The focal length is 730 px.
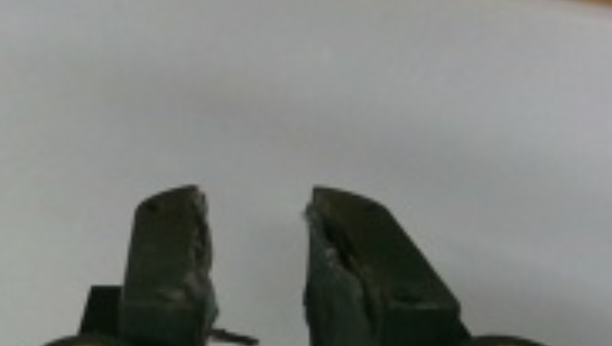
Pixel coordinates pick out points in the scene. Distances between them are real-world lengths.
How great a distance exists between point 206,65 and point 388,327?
150mm

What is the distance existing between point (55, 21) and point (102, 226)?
0.243 ft

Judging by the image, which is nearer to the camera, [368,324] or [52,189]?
[368,324]

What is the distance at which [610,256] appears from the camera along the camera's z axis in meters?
0.185

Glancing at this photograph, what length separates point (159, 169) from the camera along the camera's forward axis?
0.200m

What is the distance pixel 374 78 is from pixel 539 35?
46 mm

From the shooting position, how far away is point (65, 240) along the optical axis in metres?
0.192

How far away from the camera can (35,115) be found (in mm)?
210

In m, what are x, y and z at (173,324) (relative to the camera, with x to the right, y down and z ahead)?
(-0.014, 0.016, 0.074)

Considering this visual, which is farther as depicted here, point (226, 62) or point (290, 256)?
point (226, 62)

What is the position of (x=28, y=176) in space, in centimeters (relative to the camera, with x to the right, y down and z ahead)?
(-8.0, 0.1, 20.1)

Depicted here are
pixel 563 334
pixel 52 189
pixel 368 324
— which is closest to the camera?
pixel 368 324

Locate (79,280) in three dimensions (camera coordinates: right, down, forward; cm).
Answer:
(-6.0, 2.9, 18.7)

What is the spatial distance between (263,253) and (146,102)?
5.9cm

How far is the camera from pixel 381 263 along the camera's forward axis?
85 mm

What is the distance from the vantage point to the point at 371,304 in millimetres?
79

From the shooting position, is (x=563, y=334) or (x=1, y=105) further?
(x=1, y=105)

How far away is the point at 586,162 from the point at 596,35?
39 millimetres

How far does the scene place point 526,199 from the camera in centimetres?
19.2

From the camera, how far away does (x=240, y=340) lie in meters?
0.176

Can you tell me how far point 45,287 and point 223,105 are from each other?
0.232ft

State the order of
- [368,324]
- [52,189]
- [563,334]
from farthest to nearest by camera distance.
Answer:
[52,189] → [563,334] → [368,324]

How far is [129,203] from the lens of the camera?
196 millimetres
